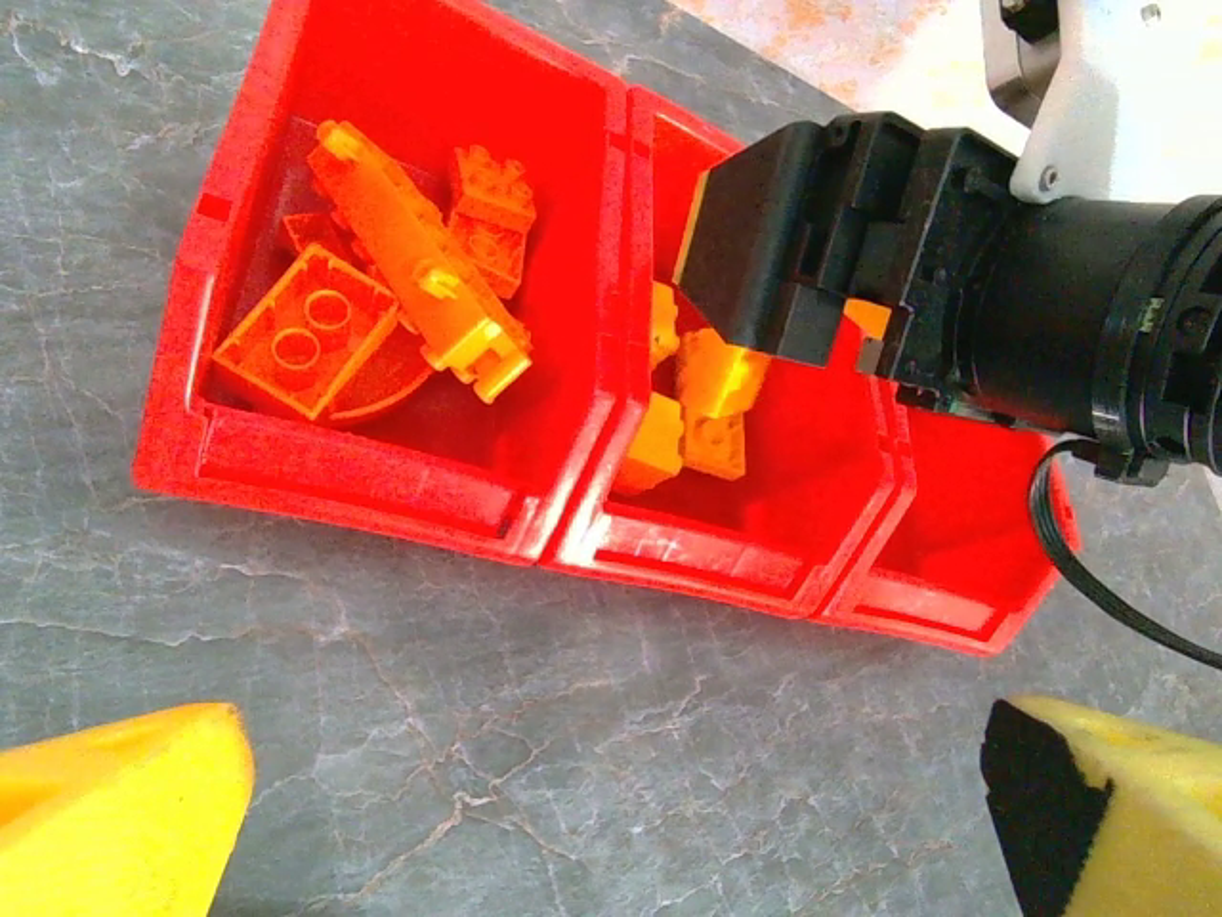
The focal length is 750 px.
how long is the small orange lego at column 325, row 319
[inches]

2.0in

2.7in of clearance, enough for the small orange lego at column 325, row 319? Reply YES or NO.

YES

